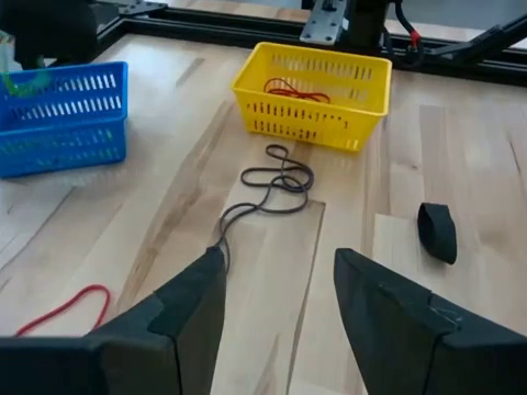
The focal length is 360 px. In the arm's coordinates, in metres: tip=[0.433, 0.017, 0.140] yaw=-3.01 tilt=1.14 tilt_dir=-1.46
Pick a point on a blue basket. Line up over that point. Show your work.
Blue basket: at (54, 131)
Where the gripper would land: below the image
Error right in the image ≈ -0.175 m
Error up in the image ≈ 0.194 m
Image right, in the arm's axes = (cos(yaw), sin(yaw)) = (cos(-3.01), sin(-3.01)) = (-0.991, -0.131)
Image up, in the arm's axes = (-sin(yaw), cos(yaw)) = (0.131, -0.991)
Move = error right × image right + error up × image up = -0.175 × (-0.991, -0.131) + 0.194 × (0.131, -0.991) = (0.199, -0.169) m
Goal = tip + move = (0.433, 0.017) + (0.199, -0.169) = (0.632, -0.152) m
Length of the move = √(0.199² + (-0.169)²) = 0.261 m
Lined up before moving (within 0.02 m)? 0.261 ≥ 0.02, so no
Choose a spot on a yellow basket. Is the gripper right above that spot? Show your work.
Yellow basket: at (347, 76)
Where the gripper would land: below the image
Error right in the image ≈ 0.104 m
Error up in the image ≈ 0.322 m
Image right, in the arm's axes = (cos(yaw), sin(yaw)) = (cos(-3.01), sin(-3.01)) = (-0.991, -0.131)
Image up, in the arm's axes = (-sin(yaw), cos(yaw)) = (0.131, -0.991)
Move = error right × image right + error up × image up = 0.104 × (-0.991, -0.131) + 0.322 × (0.131, -0.991) = (-0.061, -0.333) m
Goal = tip + move = (0.433, 0.017) + (-0.061, -0.333) = (0.372, -0.316) m
Length of the move = √((-0.061)² + (-0.333)²) = 0.339 m
Lined up (within 0.02 m)? 0.339 ≥ 0.02, so no
